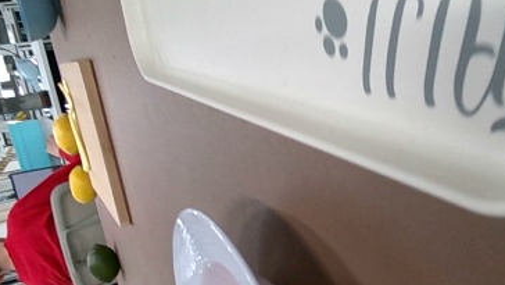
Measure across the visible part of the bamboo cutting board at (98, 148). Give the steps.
Real size ≈ 24.2 cm
Endpoints: (74, 62), (119, 224)
Apparent size = √((119 − 74)² + (224 − 62)²) = 168 px
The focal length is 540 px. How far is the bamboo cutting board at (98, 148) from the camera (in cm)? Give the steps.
Depth = focal length × real size ÷ apparent size = 540 × 24.2 ÷ 168 = 77.8 cm
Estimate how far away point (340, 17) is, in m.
0.169
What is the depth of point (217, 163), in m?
0.337
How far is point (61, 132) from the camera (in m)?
1.084
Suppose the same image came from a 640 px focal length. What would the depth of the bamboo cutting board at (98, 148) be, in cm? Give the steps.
Depth = focal length × real size ÷ apparent size = 640 × 24.2 ÷ 168 = 92.2 cm
